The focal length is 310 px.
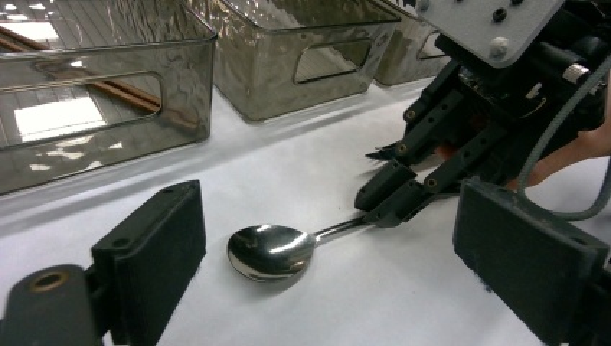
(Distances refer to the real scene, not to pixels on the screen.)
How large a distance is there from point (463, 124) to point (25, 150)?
9.32 inches

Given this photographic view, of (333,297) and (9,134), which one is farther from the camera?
(9,134)

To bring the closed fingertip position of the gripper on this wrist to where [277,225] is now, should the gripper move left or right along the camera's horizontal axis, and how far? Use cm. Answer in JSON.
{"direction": "left", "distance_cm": 2.6}

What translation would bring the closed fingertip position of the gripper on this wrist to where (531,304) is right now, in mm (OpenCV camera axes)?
(42, 23, -42)

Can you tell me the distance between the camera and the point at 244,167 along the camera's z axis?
0.217m

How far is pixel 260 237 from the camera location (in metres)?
0.168

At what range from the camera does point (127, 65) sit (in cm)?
15.4

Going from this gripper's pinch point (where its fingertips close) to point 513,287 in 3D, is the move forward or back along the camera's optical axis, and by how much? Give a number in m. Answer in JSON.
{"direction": "back", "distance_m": 0.038}

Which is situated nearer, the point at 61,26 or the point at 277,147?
the point at 277,147

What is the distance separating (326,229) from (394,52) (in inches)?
8.40

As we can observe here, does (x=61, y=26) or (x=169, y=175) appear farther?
(x=61, y=26)

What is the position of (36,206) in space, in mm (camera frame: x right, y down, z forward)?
(-141, 18, 163)

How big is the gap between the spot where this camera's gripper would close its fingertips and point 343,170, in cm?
12.7

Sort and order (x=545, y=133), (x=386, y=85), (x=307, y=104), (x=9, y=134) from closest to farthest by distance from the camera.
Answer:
(x=545, y=133)
(x=9, y=134)
(x=307, y=104)
(x=386, y=85)

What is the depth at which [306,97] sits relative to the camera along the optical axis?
0.871 ft

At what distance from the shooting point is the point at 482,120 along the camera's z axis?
0.182 m

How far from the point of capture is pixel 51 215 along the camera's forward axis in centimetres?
16.1

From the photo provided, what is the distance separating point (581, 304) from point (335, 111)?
0.246 m

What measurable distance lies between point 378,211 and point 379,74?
201mm

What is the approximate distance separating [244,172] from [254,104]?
0.186 feet

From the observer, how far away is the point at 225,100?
263 millimetres

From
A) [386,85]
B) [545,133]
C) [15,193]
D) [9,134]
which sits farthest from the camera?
[386,85]

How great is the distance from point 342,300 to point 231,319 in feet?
0.191

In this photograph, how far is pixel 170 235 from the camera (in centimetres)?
7.4

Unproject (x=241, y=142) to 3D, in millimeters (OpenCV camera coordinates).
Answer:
(-48, -23, 234)

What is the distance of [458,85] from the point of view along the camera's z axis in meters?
0.184

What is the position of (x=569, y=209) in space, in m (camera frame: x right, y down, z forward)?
(0.231, 0.032, 0.271)
